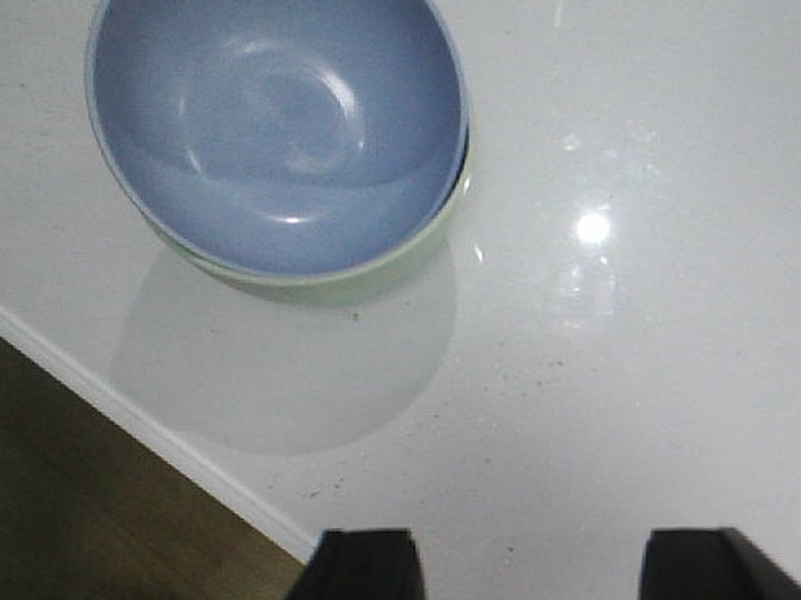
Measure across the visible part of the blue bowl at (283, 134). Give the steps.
True size ≈ 13.0 cm
Edge pixels: (98, 142), (466, 142)
Size in the image = 466 - 98 = 368 px
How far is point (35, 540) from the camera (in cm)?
102.0
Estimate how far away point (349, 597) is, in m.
0.095
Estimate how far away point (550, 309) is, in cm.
35.4
